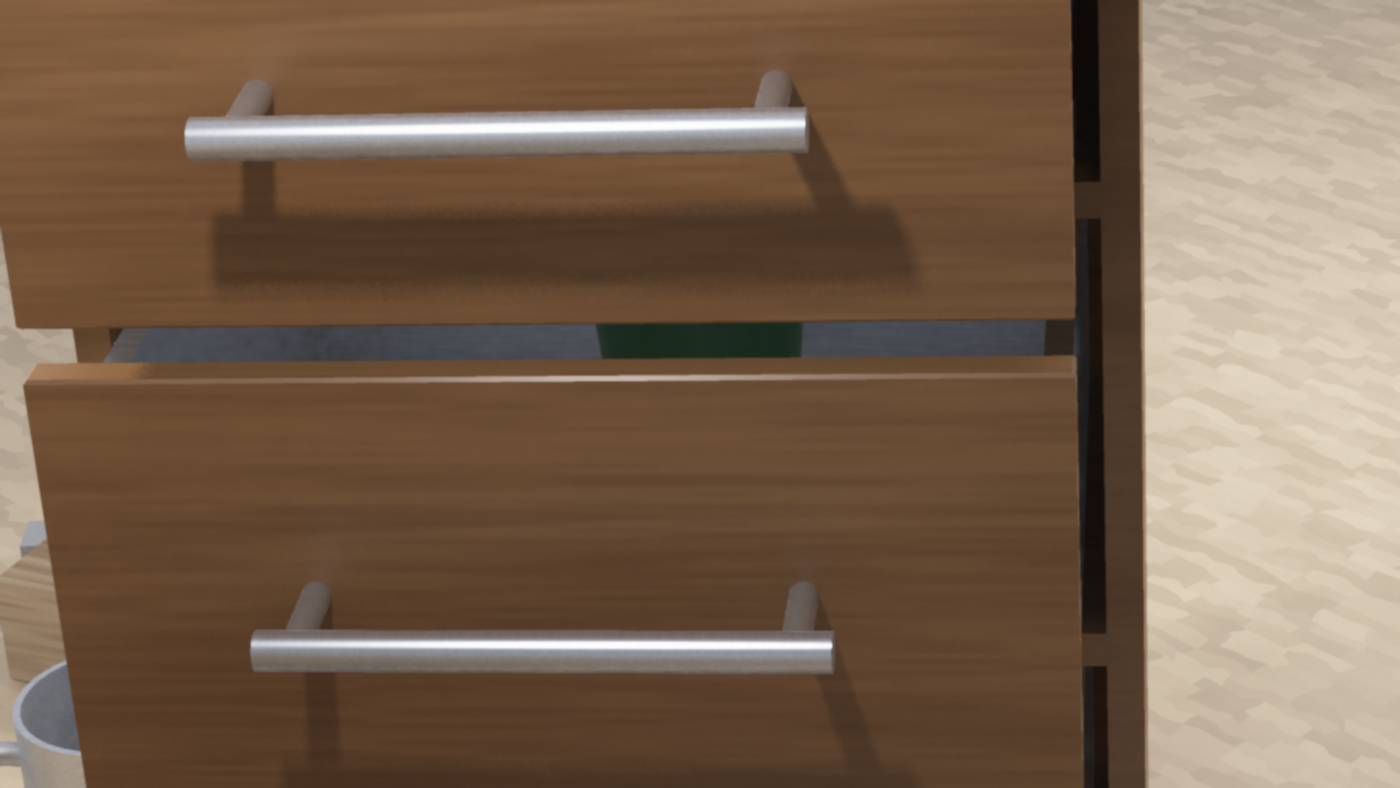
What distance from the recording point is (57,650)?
5.400ft

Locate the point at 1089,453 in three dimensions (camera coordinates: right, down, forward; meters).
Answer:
(0.125, 0.019, 1.158)

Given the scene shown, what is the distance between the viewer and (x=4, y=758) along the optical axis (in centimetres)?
145.8

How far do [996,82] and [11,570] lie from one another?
872mm

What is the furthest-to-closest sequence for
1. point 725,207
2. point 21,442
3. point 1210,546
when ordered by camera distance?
point 21,442 > point 1210,546 > point 725,207

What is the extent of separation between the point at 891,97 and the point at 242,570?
22.1 cm

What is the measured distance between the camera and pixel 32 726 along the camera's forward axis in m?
1.481

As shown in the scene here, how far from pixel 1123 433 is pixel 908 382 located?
12.5 centimetres

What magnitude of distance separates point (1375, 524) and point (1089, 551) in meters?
0.656

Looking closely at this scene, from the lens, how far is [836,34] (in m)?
0.883

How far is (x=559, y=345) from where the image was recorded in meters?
1.222

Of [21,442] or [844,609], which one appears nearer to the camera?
[844,609]

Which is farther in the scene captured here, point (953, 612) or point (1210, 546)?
point (1210, 546)

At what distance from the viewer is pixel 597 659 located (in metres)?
0.925

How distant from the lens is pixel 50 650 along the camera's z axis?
5.406ft

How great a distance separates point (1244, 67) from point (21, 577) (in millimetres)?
951

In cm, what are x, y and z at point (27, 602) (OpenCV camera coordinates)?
(-30.5, 9.5, 164.1)

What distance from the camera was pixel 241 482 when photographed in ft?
3.131

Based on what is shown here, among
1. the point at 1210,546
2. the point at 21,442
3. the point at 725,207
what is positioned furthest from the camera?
the point at 21,442

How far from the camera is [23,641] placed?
1.653m

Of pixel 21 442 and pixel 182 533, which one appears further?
pixel 21 442

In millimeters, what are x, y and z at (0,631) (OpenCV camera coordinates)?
(-331, 112, 1710)

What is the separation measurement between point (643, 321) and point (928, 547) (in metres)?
0.096
